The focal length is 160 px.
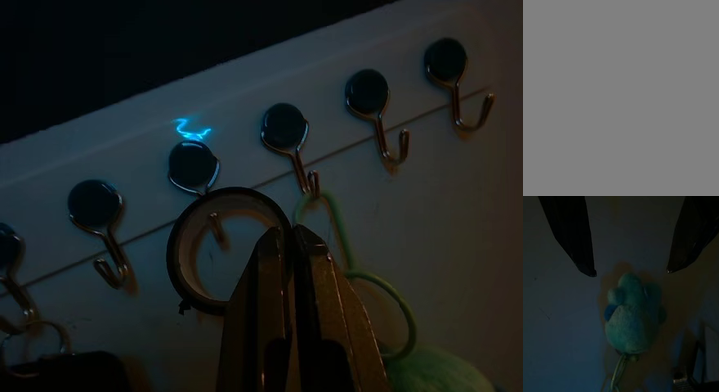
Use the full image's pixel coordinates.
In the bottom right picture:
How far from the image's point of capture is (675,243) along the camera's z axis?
0.320ft

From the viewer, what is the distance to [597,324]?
0.209 m

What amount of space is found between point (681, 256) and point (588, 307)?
0.143 meters

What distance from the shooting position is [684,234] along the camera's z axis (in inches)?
3.41

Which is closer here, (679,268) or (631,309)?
(679,268)

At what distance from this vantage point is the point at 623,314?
187mm

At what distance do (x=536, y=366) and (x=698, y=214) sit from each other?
201 millimetres

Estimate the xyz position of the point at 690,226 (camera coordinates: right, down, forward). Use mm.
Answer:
(34, -33, 81)

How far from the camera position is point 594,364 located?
0.199m

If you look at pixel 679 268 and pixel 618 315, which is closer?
pixel 679 268

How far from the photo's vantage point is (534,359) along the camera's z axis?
0.177m

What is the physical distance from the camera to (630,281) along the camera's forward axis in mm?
210

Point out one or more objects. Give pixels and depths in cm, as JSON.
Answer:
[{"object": "plush", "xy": [631, 315], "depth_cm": 18.6}]

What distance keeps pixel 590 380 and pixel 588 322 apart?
2.69 inches

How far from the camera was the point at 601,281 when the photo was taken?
8.59 inches

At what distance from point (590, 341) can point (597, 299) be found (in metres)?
0.053

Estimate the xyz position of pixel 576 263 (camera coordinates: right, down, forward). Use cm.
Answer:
(-2.4, -1.6, 8.8)

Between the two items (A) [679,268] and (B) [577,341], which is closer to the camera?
(A) [679,268]
